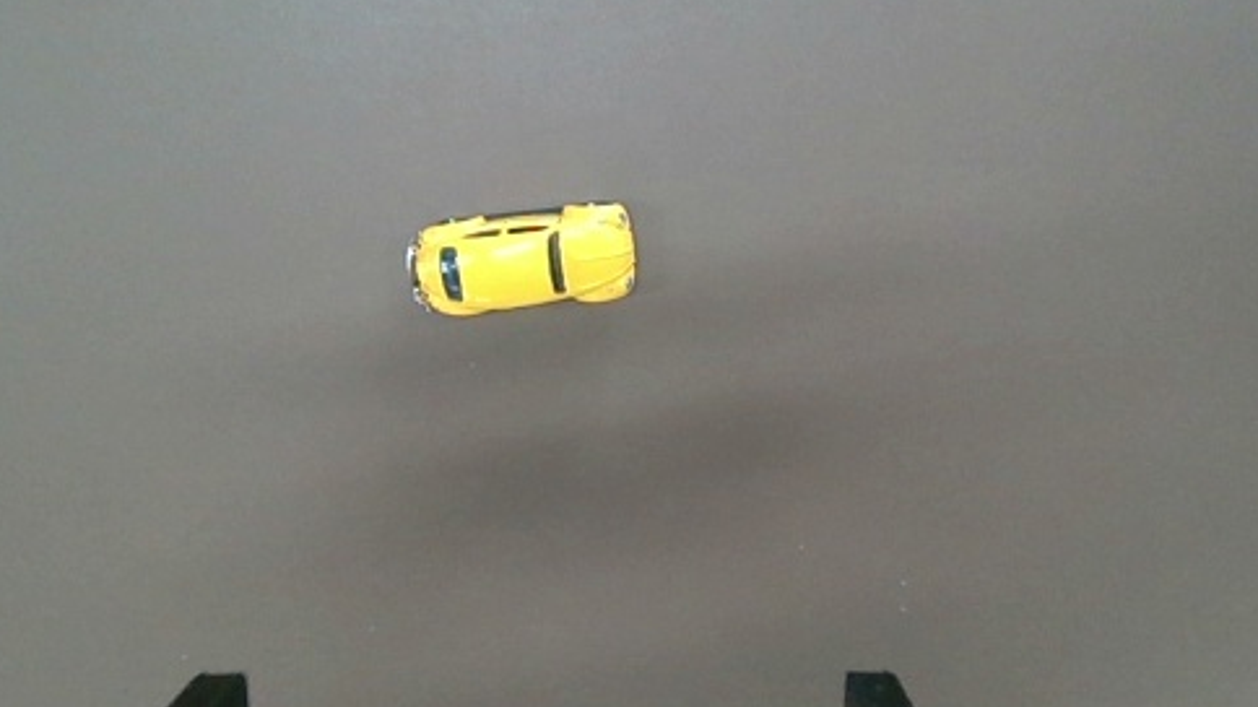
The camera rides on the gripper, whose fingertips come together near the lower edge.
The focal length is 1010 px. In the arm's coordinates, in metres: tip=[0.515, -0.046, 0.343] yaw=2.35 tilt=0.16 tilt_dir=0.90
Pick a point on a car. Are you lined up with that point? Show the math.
Car: pixel (521, 258)
Spot straight below the gripper: (577, 275)
Gap right in the picture ≈ -0.026 m
Gap up in the picture ≈ 0.010 m
Picture right, in the arm's axes = (cos(yaw), sin(yaw)) = (cos(2.35), sin(2.35)) = (-0.703, 0.711)
Picture up, in the arm's axes = (-sin(yaw), cos(yaw)) = (-0.711, -0.703)
Move = gap right · picture right + gap up · picture up = -0.026 · (-0.703, 0.711) + 0.010 · (-0.711, -0.703) = (0.011, -0.026) m
Goal = tip + move = (0.515, -0.046) + (0.011, -0.026) = (0.526, -0.072) m
Length of the move = √(0.011² + (-0.026)²) = 0.028 m
Lined up (within 0.02 m)? 0.028 ≥ 0.02, so no
